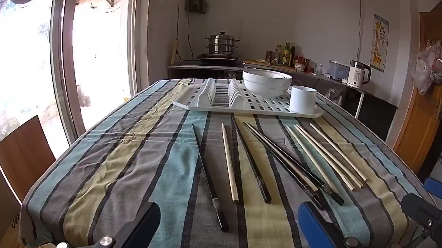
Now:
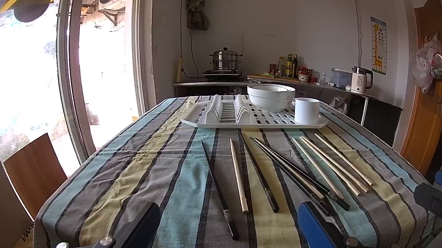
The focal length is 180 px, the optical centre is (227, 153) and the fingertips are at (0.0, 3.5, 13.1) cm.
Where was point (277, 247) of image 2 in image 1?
[268, 241]
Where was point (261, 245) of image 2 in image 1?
[251, 238]
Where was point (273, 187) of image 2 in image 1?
[266, 176]
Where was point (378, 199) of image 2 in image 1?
[372, 196]
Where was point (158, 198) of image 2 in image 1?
[144, 184]
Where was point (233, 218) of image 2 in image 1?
[222, 207]
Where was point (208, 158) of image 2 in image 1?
[199, 142]
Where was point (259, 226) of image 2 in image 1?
[250, 218]
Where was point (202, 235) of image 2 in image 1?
[189, 226]
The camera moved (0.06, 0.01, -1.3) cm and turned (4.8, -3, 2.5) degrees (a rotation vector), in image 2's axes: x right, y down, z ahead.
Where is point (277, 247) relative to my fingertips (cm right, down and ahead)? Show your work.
Match in image 1: (268, 241)
Lens distortion: too large to triangulate
Depth by eye ~ 15.1 cm
Right of the camera ~ 4.8 cm
Down from the camera ~ 9.1 cm
From the fingertips = (right, down, depth) - fingertips = (4.8, 9.1, 15.1) - (0.0, 3.5, 13.1) = (4.8, 5.6, 2.0) cm
Is that point where the fingertips would close? no
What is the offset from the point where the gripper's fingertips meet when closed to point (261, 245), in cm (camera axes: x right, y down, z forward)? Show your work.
Match in image 1: (251, 238)
Lens distortion: too large to triangulate
Depth by eye ~ 15.4 cm
Right of the camera ~ 3.2 cm
Down from the camera ~ 8.8 cm
From the fingertips = (right, down, depth) - fingertips = (3.2, 8.8, 15.4) - (0.0, 3.5, 13.1) = (3.2, 5.3, 2.3) cm
Is that point where the fingertips would close? no
